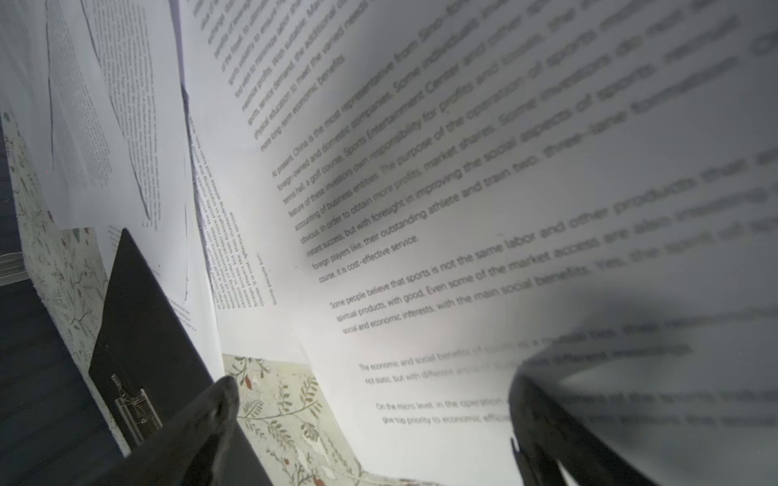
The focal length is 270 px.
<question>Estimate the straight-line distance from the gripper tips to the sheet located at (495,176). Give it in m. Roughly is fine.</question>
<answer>Around 0.08m.</answer>
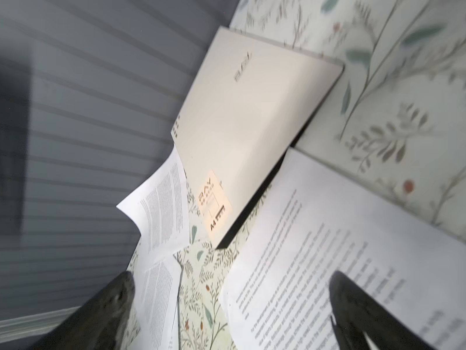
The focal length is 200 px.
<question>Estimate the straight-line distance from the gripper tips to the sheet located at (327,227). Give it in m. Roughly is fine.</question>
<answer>Around 0.11m.</answer>
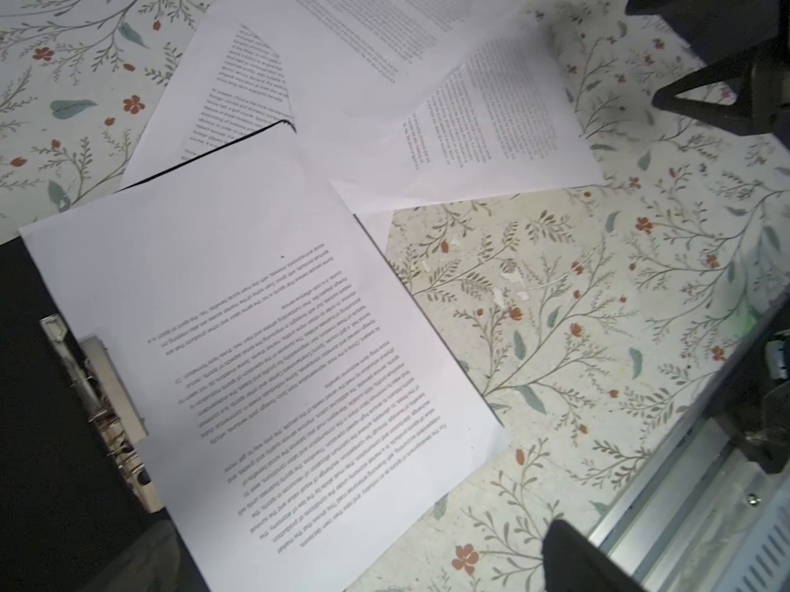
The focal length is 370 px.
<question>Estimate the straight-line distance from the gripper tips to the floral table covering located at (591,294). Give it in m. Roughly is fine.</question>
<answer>Around 0.33m.</answer>
